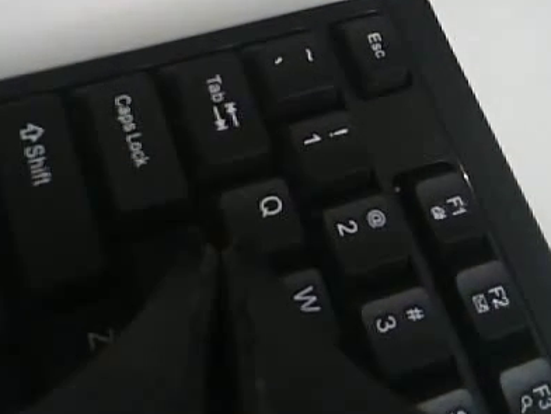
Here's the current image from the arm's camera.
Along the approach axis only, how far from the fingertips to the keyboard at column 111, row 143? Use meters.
roughly 0.025 m
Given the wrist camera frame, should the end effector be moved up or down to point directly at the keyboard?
up
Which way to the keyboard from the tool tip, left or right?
left
